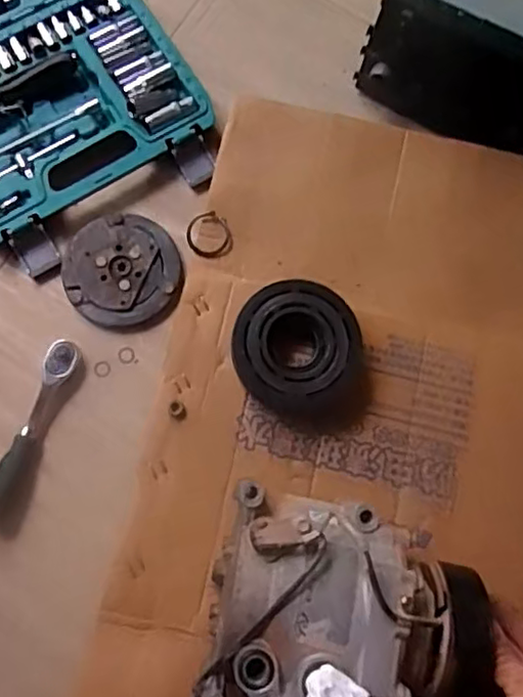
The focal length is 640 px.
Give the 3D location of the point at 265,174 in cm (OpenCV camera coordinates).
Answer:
(0.3, -15.4, 55.3)

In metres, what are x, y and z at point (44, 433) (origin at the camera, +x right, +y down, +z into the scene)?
(-0.177, 0.067, 0.525)

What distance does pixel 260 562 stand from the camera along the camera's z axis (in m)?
0.416

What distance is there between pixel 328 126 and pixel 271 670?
0.415 m

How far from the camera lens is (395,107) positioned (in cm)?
57.8

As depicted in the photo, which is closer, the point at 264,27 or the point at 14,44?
the point at 14,44

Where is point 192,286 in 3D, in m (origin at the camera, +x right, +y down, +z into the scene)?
(-0.059, -0.054, 0.543)

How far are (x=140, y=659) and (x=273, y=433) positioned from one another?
193 mm

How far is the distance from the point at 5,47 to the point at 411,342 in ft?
1.468

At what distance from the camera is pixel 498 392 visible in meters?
0.551

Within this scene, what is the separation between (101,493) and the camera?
20.41 inches

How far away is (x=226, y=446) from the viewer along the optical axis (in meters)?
0.528

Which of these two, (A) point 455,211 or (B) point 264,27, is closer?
(A) point 455,211

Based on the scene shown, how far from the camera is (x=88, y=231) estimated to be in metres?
0.549

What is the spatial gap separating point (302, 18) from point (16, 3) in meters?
0.276

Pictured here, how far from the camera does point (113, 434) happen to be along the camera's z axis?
526 mm

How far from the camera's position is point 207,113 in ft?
1.833

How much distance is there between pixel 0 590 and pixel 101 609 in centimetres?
8.2

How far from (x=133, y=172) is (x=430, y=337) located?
0.294 m

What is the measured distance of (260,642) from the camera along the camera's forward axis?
0.402m

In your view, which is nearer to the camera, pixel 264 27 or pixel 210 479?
pixel 210 479
